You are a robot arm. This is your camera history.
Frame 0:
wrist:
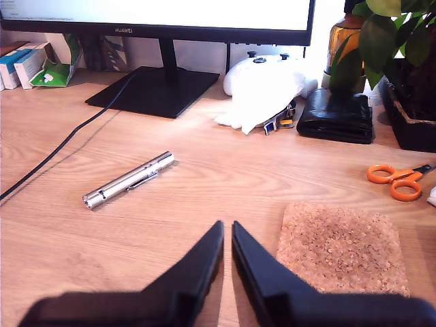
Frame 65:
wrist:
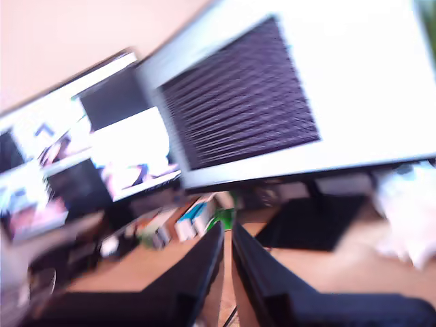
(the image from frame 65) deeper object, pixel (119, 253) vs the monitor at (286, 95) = pixel (119, 253)
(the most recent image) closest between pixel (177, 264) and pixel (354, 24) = pixel (177, 264)
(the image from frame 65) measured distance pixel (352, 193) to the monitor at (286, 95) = 283 mm
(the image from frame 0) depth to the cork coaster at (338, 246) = 264 mm
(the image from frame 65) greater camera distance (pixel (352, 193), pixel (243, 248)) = pixel (352, 193)
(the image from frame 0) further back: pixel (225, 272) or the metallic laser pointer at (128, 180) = the metallic laser pointer at (128, 180)
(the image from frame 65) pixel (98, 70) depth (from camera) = 800 mm
